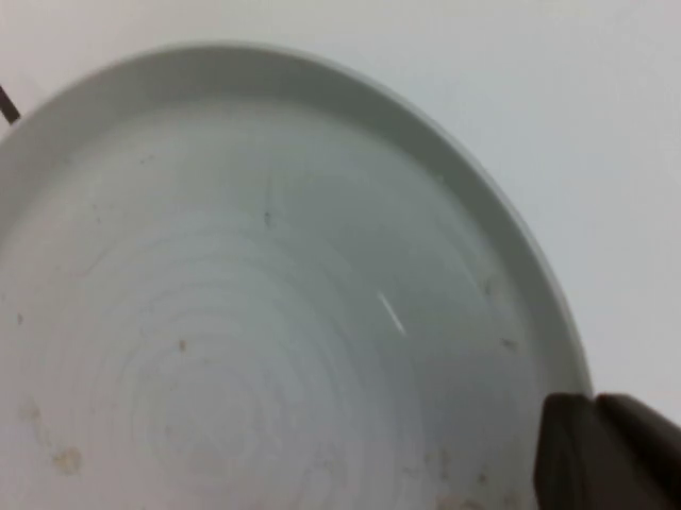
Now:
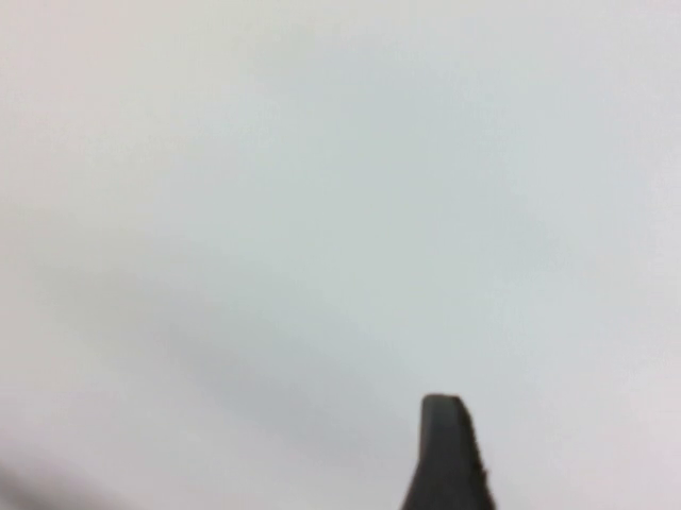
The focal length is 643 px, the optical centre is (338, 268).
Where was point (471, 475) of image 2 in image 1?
on the gripper
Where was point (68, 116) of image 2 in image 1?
[312, 26]
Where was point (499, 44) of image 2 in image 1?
out of view
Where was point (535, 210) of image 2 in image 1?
out of view
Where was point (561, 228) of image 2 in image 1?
out of view
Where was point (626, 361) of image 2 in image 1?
out of view
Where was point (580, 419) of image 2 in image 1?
out of view
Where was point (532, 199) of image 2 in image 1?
out of view
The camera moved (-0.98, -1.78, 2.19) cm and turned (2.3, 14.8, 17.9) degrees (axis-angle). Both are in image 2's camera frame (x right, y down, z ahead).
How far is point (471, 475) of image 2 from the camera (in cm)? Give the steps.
Match in image 1: it moves with the camera, so can't triangulate
Estimated depth: about 8.6 cm
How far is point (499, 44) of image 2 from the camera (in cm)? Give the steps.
Match in image 1: out of view, so can't triangulate
Estimated depth: about 21.9 cm
